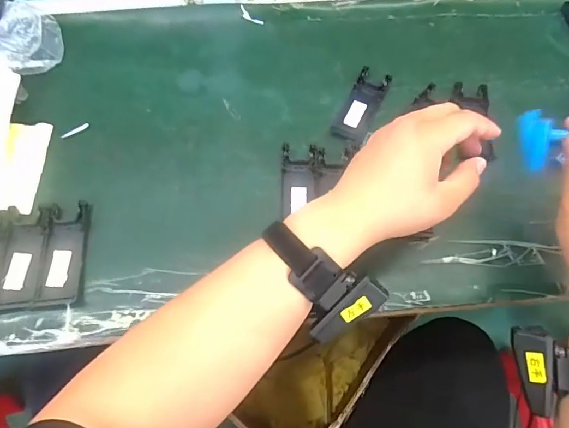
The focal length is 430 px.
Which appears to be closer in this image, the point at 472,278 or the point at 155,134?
the point at 472,278

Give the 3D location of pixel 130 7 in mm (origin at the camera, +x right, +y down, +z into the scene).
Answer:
(-198, -264, 546)

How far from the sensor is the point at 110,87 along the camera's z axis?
49.2cm

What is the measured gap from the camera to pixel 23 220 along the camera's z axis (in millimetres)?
426

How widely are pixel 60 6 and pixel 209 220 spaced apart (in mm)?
334

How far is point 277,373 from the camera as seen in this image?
3.076 feet

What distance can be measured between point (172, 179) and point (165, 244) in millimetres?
73

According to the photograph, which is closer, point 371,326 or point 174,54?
point 174,54

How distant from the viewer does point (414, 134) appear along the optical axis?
32.4 cm

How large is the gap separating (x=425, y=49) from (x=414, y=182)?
0.29 meters

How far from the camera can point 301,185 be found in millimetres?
451

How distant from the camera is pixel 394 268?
416 millimetres

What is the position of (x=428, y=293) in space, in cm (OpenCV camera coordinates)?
(13.9, 7.7, 41.1)

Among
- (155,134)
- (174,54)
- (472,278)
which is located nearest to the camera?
(472,278)

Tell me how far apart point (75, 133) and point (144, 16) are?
0.18 m

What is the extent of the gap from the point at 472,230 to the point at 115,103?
1.374 feet

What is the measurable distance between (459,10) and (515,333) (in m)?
0.42

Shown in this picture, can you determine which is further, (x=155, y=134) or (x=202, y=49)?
(x=202, y=49)

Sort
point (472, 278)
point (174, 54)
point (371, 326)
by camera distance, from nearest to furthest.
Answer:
point (472, 278)
point (174, 54)
point (371, 326)

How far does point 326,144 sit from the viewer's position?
0.47 m

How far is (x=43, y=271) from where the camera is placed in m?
0.41

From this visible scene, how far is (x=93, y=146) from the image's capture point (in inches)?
18.45

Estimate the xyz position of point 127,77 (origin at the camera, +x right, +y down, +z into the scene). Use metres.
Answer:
(-0.184, -0.160, 0.499)
